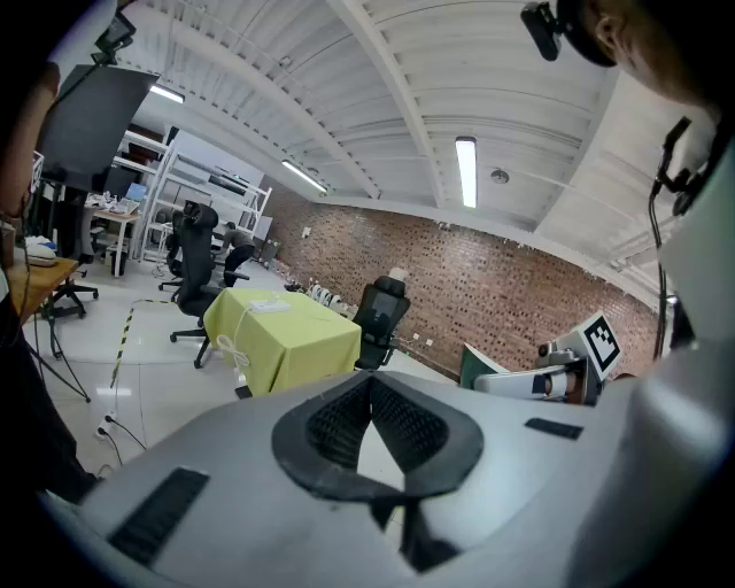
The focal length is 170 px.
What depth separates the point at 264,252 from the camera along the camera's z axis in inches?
203.99

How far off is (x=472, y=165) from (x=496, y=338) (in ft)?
7.766

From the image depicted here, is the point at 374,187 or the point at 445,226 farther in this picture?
the point at 374,187

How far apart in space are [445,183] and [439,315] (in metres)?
2.193

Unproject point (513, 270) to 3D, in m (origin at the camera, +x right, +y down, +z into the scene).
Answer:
(2.254, -0.294, 2.242)

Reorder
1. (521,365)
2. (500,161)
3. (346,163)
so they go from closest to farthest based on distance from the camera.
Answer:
(500,161)
(521,365)
(346,163)

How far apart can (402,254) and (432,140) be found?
1916mm

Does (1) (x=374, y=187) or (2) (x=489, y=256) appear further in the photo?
(1) (x=374, y=187)

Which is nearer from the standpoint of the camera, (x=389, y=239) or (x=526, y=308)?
(x=526, y=308)

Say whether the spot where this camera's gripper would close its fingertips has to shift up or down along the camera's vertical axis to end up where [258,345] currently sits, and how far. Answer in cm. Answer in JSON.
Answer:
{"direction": "down", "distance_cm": 18.0}

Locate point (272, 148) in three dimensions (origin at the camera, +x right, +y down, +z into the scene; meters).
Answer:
(-2.014, -2.936, 2.743)

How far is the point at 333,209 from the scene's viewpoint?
4219 millimetres

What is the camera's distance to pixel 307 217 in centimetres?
467.8

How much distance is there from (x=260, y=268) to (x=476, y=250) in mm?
5395

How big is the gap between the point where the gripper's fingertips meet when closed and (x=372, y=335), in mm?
1726

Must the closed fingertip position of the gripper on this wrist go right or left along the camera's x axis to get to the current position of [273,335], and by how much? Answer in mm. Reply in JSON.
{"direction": "left", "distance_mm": 372}

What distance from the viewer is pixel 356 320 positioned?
1.783m

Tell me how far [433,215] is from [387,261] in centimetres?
122.6

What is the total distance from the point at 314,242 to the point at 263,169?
217.8 cm

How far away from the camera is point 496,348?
2.241 meters

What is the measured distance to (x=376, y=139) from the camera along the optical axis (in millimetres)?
2030

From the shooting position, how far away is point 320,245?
424.4cm

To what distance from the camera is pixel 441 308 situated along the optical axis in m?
2.734

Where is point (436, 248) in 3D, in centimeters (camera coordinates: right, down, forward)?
(118.2, -71.4, 288.2)

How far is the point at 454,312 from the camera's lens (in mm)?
2628

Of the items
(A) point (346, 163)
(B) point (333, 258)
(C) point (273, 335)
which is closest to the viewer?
(C) point (273, 335)

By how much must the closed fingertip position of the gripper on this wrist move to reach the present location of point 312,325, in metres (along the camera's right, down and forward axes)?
(-0.292, 0.130, 0.729)
